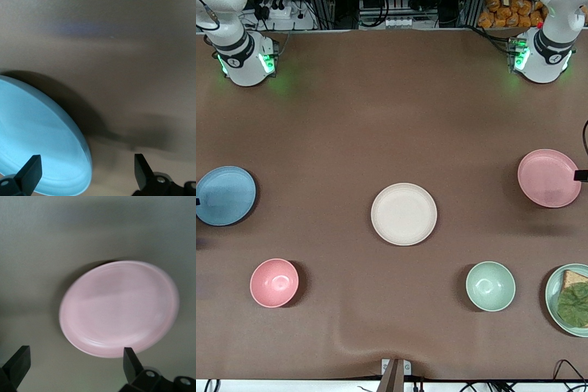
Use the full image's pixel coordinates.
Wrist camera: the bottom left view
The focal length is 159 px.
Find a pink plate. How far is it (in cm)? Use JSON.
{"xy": [120, 308], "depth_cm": 29.0}
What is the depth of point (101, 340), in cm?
32.0
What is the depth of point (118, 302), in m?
0.284
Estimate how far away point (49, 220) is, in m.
0.212
